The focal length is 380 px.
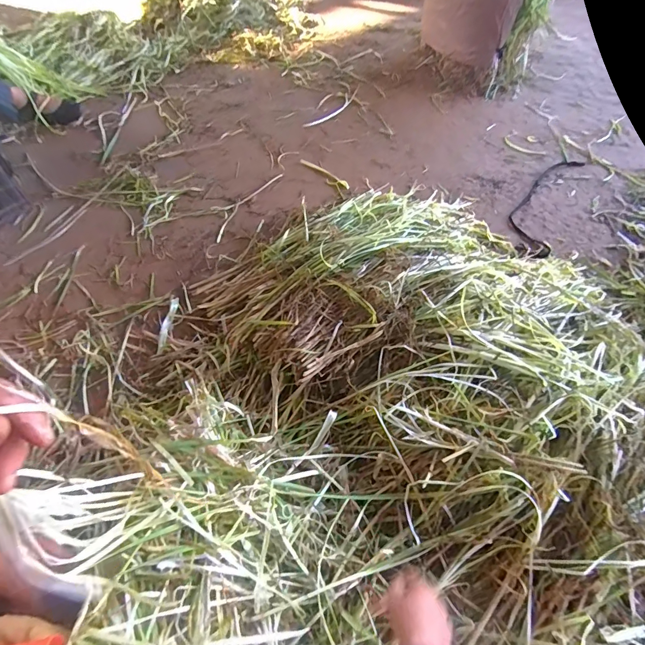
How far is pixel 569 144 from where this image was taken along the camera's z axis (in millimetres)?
1351

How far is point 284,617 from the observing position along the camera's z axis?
522 mm

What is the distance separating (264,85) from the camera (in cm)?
150.6

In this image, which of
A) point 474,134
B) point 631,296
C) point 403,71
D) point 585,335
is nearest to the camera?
point 585,335

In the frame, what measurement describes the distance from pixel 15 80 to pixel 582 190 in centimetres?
192.3

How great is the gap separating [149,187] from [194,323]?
532 mm

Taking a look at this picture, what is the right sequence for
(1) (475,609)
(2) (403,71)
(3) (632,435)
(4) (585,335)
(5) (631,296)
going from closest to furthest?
(1) (475,609)
(3) (632,435)
(4) (585,335)
(5) (631,296)
(2) (403,71)

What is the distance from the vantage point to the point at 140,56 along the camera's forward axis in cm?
151.2

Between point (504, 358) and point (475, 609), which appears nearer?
point (475, 609)

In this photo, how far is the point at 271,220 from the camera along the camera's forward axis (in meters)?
1.06

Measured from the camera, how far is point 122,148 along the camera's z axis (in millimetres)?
1216

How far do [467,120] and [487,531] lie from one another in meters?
1.41

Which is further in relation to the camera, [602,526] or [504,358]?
[504,358]

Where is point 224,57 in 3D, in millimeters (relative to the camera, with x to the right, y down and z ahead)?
(-422, -1137, 1636)

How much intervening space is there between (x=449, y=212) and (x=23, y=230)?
1.15 metres

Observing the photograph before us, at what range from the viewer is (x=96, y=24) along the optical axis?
141.8 cm

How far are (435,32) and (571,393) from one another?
161.3 centimetres

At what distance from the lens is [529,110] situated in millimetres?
1484

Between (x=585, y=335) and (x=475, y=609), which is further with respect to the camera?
(x=585, y=335)

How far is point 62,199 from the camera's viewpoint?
3.581 feet

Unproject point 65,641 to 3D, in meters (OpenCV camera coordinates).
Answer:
(-0.268, 0.332, 0.397)

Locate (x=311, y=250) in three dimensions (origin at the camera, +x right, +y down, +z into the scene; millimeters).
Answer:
(-25, -164, 871)

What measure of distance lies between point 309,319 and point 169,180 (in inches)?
28.76
